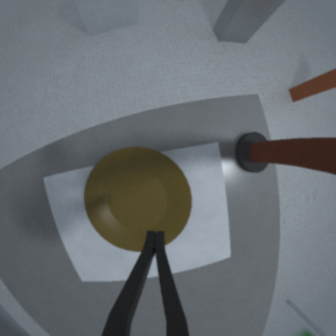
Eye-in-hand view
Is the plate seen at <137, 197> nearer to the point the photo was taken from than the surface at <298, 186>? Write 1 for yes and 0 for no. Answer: 1
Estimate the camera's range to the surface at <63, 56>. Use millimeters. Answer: about 1093 millimeters
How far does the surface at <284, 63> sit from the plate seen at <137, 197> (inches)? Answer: about 92.4 inches
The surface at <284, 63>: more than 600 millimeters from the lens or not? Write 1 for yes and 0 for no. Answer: 1
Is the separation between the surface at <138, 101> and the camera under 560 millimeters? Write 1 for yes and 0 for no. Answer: 0
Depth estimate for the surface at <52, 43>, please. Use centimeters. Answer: about 105.6 centimeters
